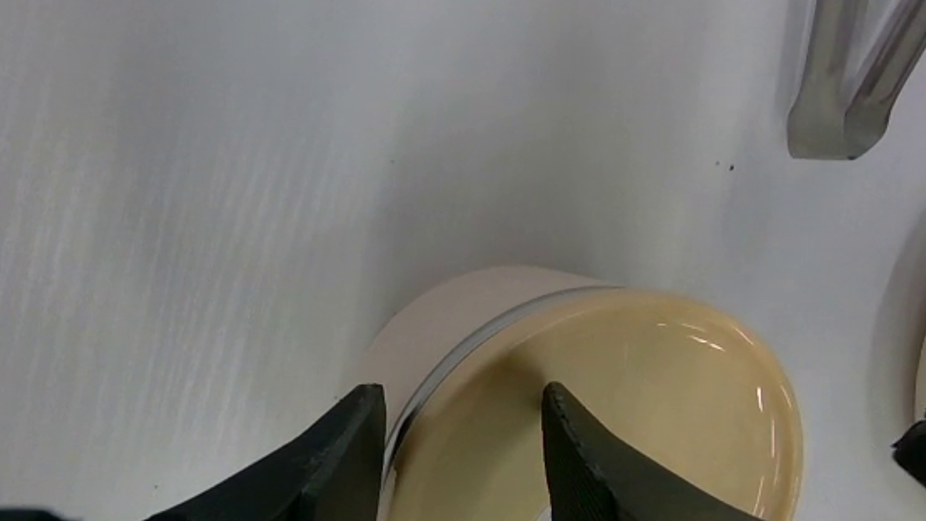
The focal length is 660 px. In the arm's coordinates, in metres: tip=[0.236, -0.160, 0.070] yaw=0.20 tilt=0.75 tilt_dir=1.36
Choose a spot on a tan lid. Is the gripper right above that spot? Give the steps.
Tan lid: pixel (667, 370)
Going straight down, the gripper lands at: (456, 401)
Offset right in the image ≈ 0.050 m
Offset up in the image ≈ 0.004 m
Image right, in the arm's axes = (cos(yaw), sin(yaw)) = (cos(0.20), sin(0.20)) = (0.980, 0.199)
Image up, in the arm's axes = (-sin(yaw), cos(yaw)) = (-0.199, 0.980)
Move = offset right · image right + offset up · image up = 0.050 · (0.980, 0.199) + 0.004 · (-0.199, 0.980) = (0.048, 0.014) m
Goal = tip + move = (0.236, -0.160) + (0.048, 0.014) = (0.284, -0.146) m
Length of the move = √(0.048² + 0.014²) = 0.050 m
Lined up (within 0.02 m)? 0.050 ≥ 0.02, so no
